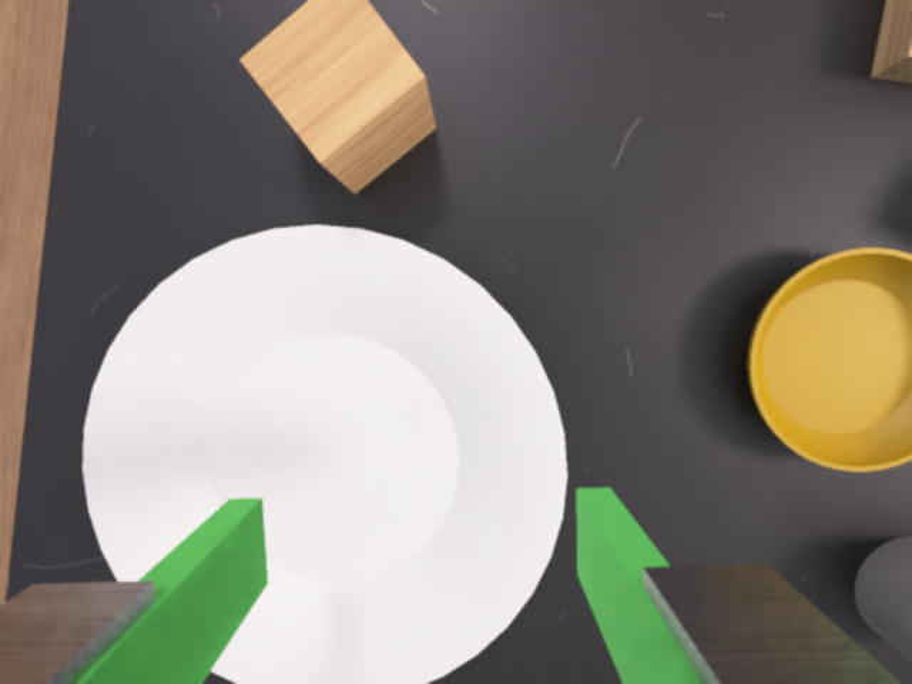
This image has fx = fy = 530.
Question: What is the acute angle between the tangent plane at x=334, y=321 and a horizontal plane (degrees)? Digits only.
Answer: 29

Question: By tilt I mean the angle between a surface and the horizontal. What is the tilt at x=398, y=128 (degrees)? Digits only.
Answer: 90

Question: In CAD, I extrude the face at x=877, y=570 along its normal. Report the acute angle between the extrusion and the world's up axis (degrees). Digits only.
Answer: 90

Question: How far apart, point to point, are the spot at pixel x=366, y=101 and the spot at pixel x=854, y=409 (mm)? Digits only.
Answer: 171

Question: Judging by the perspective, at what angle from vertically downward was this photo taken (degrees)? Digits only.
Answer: 5

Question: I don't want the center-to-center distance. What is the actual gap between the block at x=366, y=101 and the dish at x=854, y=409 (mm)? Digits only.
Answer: 112

